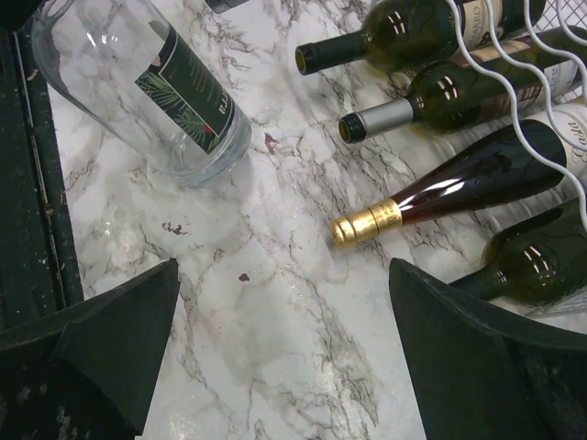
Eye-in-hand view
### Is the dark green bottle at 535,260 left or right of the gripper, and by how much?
20.5 cm to the right

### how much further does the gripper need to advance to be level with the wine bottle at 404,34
around 30.4 cm

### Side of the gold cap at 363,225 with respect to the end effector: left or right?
right

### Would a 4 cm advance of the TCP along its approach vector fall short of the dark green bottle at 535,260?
yes

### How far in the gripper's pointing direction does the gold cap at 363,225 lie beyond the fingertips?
around 12.7 cm

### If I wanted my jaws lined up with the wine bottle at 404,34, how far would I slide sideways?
12.0 cm to the right

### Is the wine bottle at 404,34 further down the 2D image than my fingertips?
no

